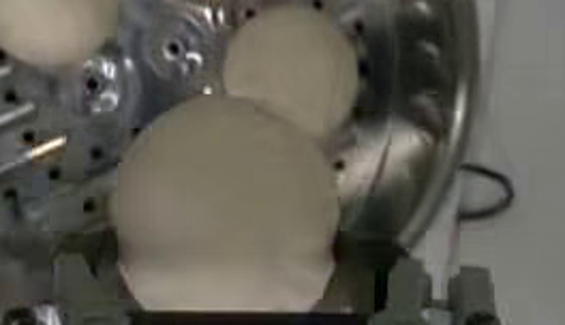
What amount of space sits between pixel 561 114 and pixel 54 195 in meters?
0.395

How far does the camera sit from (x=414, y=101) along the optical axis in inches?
15.10

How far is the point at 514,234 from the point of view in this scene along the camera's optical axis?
0.581 m

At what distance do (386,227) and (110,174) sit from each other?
145 mm

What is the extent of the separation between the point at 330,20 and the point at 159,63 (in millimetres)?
97

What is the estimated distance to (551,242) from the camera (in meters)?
0.549

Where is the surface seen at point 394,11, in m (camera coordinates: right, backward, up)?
(0.062, -0.400, 0.086)

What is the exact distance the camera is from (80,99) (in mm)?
363

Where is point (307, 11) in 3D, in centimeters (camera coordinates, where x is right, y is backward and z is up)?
(1.2, -37.9, 8.2)

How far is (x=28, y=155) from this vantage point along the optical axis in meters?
0.351

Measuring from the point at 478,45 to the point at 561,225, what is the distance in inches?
8.81

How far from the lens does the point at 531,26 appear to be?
24.56 inches

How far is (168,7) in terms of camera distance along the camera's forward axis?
38.1 cm

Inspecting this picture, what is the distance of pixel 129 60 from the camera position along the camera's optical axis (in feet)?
1.225

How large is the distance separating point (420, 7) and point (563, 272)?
24.9 cm

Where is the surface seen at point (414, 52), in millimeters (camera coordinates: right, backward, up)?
(70, -390, 61)

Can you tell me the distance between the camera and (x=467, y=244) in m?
0.607
